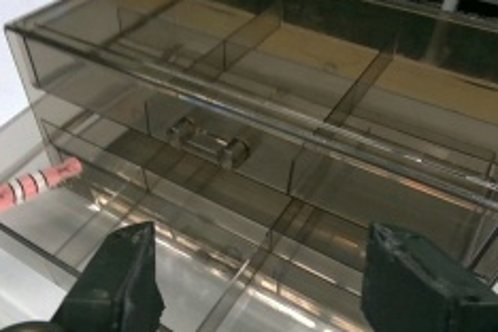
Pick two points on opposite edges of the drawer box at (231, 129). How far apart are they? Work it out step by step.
Actual span ≈ 22.9 cm
Endpoints: (29, 15), (494, 278)
Span in the image = √((494 − 29)² + (278 − 15)²) = 534 px
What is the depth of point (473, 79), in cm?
22.9
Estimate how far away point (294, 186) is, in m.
0.182
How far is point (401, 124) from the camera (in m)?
0.227
